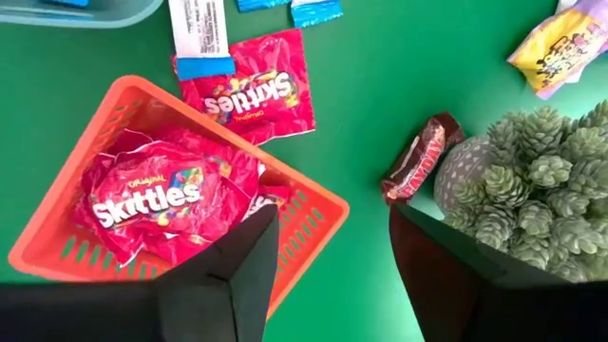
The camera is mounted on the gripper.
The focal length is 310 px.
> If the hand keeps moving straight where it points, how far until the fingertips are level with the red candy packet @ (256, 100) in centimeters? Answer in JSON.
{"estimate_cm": 11.0}
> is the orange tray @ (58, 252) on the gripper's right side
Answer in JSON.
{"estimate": false}
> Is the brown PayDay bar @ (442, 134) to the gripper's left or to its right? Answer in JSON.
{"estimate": "right"}
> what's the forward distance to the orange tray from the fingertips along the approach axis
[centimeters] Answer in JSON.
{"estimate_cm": 4.2}
